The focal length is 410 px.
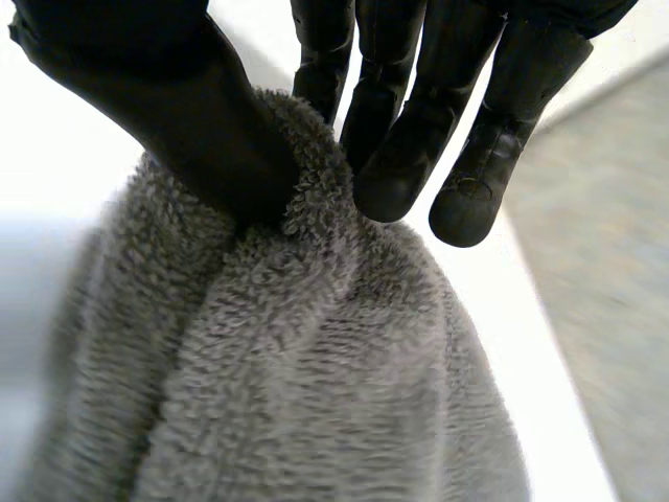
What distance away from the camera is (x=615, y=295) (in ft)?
1.934

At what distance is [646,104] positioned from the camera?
666 millimetres

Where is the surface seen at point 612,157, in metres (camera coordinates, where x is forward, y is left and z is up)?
(0.669, -0.461, 0.148)

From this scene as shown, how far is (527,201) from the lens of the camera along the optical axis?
74.9cm

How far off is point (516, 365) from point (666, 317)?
261 millimetres

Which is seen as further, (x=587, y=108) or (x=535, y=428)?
(x=587, y=108)

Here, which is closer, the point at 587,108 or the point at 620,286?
the point at 620,286

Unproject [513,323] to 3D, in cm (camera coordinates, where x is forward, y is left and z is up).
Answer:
(50.5, -22.5, -9.4)

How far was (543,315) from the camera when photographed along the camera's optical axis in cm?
64.4

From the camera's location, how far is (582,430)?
52.5 centimetres

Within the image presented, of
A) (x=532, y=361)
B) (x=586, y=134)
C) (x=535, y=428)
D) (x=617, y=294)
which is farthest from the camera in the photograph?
(x=586, y=134)

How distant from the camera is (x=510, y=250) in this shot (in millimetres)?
669

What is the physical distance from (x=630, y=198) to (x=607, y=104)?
199 mm

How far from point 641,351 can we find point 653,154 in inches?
12.05

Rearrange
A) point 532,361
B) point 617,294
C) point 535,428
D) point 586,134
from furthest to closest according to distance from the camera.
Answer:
1. point 586,134
2. point 617,294
3. point 532,361
4. point 535,428

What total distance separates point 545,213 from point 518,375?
0.382 m

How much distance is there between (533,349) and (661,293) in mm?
204

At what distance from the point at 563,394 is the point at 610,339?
4.48 inches

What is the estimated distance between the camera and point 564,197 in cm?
70.0

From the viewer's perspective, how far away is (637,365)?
0.540m

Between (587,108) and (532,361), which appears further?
(587,108)

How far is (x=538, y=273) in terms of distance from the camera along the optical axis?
0.681m

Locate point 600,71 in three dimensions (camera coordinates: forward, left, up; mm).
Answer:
(688, -455, 297)
